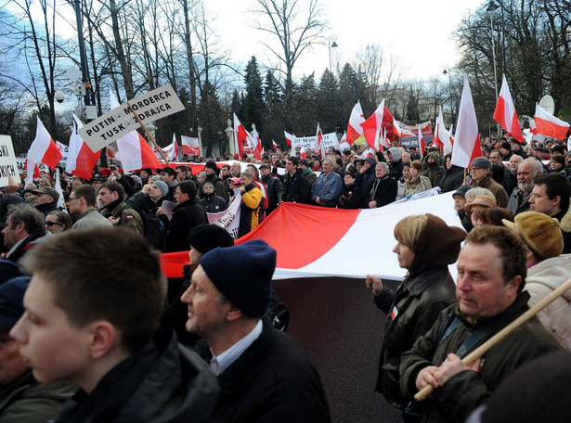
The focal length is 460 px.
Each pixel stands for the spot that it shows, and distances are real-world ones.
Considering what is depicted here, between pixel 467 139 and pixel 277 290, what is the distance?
3.60 metres

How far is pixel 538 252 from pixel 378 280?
1.03 meters

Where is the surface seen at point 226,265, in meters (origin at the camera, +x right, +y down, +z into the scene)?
(-0.25, 0.23, 1.98)

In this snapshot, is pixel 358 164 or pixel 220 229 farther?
pixel 358 164

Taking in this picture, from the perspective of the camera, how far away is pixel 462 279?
2.15 metres

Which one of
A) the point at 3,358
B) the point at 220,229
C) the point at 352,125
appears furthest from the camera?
the point at 352,125

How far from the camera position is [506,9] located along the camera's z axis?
116ft

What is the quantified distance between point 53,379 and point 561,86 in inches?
1403

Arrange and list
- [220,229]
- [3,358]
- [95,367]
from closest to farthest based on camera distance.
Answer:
[95,367] → [3,358] → [220,229]

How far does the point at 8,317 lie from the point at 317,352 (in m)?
3.61

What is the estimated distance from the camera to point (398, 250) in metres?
2.96

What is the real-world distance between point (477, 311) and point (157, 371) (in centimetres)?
146

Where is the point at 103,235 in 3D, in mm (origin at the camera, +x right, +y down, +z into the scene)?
(-528, 69, 1345)

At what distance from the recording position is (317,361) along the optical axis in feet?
15.5

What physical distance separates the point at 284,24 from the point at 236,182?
30.4 metres

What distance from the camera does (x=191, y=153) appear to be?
27.0 m

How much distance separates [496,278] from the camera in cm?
207

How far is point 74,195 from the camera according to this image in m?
5.05

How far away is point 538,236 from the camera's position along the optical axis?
2775mm

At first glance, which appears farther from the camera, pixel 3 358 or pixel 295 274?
pixel 295 274

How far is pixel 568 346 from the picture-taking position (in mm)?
2371

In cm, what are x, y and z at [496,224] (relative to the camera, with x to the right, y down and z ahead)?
(161, 10, 354)
